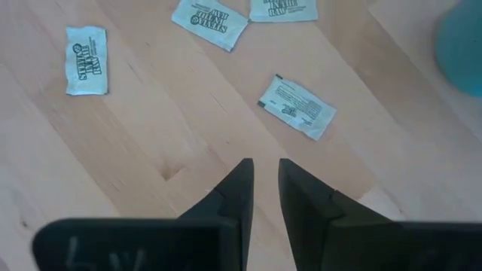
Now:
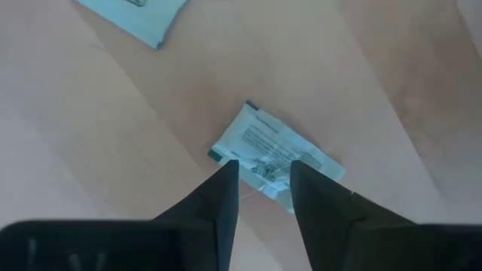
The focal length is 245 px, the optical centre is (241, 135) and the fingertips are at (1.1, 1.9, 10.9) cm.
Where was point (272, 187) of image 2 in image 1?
[294, 121]
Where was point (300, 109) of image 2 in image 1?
[305, 77]
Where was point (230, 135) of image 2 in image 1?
[268, 91]
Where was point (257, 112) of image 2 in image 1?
[282, 80]
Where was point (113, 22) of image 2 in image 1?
[209, 40]
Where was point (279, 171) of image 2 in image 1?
[298, 111]
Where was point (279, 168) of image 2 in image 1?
[297, 109]
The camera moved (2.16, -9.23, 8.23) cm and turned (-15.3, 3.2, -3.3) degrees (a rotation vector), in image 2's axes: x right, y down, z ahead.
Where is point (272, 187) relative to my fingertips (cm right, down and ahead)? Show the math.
In image 1: (294, 121)
Lens distortion: small
Without the rotation = (294, 121) rotated by (15.3, -3.2, 3.3) degrees = (285, 56)
Disparity in y = 56 − 187 = -131 px
Pixels from centre = 56 − 135 = -79 px
Depth = (focal length × move down − pixels from centre × move ahead) / disparity = (245 × (-9.23) − (-79) × 8.23) / (-131) = (-2261.35 − (-650.17)) / (-131) = -1611.18 / (-131) = 12.3 cm
Right of the camera = (x − centre x) × depth / focal length = (272 − 241) × 12.3 / 245 = 1.6 cm
Down from the camera = (y − centre y) × depth / focal length = (187 − 135) × 12.3 / 245 = 2.6 cm
Offset = (right, down, depth) − fingertips = (1.6, 2.6, 12.3) − (1.1, 1.9, 10.9) = (0.5, 0.7, 1.4) cm
Would closing now pinch that exact spot? maybe
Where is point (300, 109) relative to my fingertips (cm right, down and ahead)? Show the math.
In image 1: (305, 77)
Lens distortion: small
Without the rotation = (305, 77) rotated by (15.3, -3.2, 3.3) degrees = (302, 7)
Disparity in y = 7 − 109 = -102 px
Pixels from centre = 7 − 135 = -128 px
Depth = (focal length × move down − pixels from centre × move ahead) / disparity = (245 × (-9.23) − (-128) × 8.23) / (-102) = (-2261.35 − (-1053.44)) / (-102) = -1207.91 / (-102) = 11.8 cm
Right of the camera = (x − centre x) × depth / focal length = (300 − 241) × 11.8 / 245 = 2.8 cm
Down from the camera = (y − centre y) × depth / focal length = (109 − 135) × 11.8 / 245 = -1.3 cm
Offset = (right, down, depth) − fingertips = (2.8, -1.3, 11.8) − (1.1, 1.9, 10.9) = (1.7, -3.2, 0.9) cm
Would closing now pinch that exact spot? no
